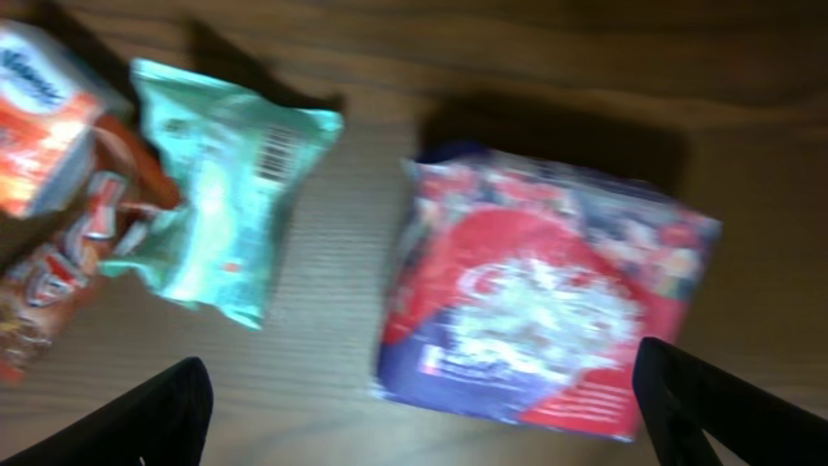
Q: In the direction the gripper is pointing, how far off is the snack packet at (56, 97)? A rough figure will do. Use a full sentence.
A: Along where the gripper points, the separation between its tips and the snack packet at (56, 97) is 115 millimetres.
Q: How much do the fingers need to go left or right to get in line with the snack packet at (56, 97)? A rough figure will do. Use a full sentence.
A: Centering the tool tip on the snack packet at (56, 97) calls for a sideways translation of 154 millimetres to the left.
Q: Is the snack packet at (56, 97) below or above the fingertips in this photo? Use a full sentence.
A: In the photo, the snack packet at (56, 97) is above the fingertips.
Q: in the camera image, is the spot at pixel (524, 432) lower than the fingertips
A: Yes.
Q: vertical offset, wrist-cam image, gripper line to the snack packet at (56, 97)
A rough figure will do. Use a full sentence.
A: Aligning the fingers with the snack packet at (56, 97), as seen in the wrist camera, takes a vertical move of 49 millimetres up.
